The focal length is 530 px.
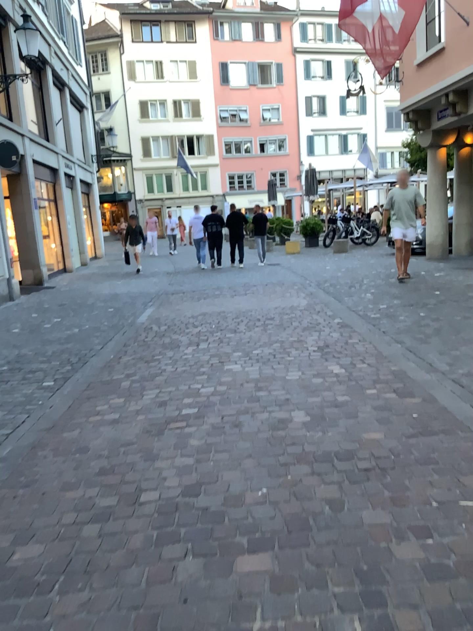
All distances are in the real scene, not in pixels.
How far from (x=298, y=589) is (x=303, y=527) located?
357mm

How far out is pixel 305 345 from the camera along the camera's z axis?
4922mm

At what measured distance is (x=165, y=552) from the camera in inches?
78.8

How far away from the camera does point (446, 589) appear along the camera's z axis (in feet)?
5.54

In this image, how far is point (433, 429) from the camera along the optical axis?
2.94 metres

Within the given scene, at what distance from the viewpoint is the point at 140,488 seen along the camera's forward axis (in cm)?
253

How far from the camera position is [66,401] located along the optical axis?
3.99 m

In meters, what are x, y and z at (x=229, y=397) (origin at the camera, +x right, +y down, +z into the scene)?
(-0.04, 0.62, 3.70)

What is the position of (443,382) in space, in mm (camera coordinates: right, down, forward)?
(1490, 526, 3762)

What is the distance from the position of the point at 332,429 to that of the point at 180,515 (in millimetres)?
1116

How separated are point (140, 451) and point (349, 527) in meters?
1.34

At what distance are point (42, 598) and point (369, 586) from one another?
1.11 metres

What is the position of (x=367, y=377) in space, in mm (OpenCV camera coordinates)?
(981, 511, 3914)

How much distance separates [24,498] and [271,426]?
1.38 meters

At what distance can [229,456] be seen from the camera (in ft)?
9.12

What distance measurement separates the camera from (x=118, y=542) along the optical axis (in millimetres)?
2098

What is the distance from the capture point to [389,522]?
206 cm
